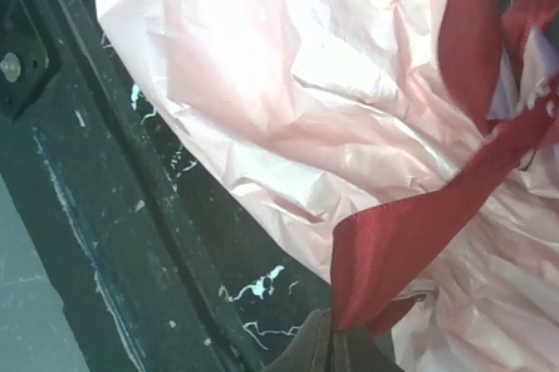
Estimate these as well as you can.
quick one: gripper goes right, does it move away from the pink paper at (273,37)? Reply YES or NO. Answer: YES
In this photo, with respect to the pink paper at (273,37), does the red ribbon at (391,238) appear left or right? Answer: right
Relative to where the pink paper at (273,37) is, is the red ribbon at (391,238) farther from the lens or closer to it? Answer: closer
